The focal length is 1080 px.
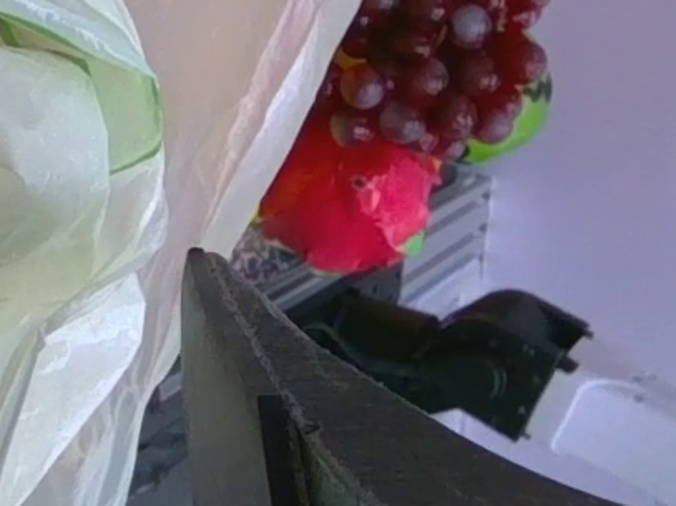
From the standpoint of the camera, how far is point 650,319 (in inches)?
38.67

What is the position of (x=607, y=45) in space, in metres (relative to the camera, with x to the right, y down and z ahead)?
(0.206, -0.167, 0.920)

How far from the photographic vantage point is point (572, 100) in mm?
946

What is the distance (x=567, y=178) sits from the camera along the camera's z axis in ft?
3.190

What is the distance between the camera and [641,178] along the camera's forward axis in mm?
946

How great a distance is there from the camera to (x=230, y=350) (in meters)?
0.114

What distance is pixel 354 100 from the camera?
53.0cm

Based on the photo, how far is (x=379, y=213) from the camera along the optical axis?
1.801 ft

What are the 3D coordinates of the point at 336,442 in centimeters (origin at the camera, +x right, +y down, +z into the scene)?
(-0.1, 1.5, 9.1)

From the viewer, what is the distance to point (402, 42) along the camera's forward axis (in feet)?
1.713

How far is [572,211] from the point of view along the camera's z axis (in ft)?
3.213

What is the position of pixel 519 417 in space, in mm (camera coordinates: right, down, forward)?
(98, 93, 680)
